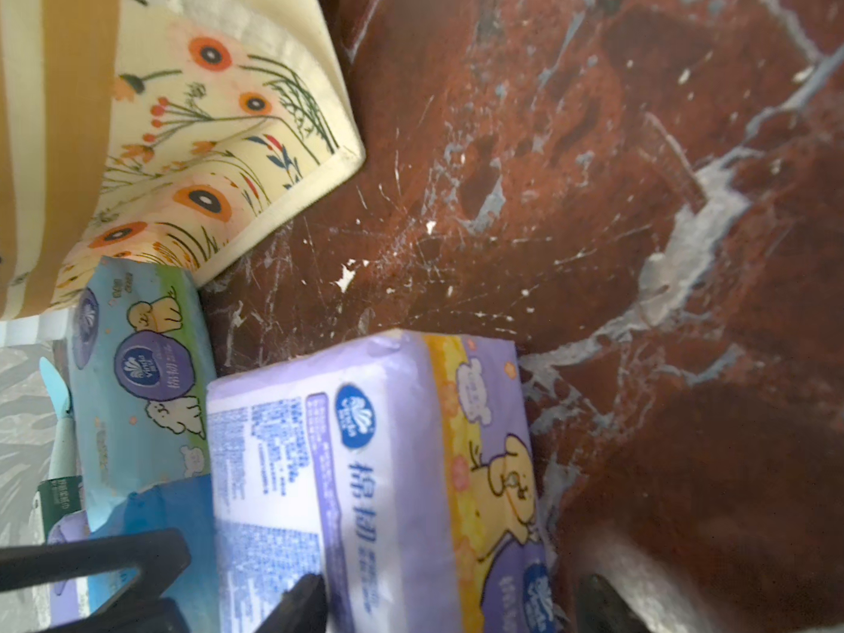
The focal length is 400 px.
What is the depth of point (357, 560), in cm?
8.8
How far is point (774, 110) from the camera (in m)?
0.09
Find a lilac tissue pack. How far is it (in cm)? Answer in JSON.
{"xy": [371, 454], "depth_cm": 8.6}
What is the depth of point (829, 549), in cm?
8.4
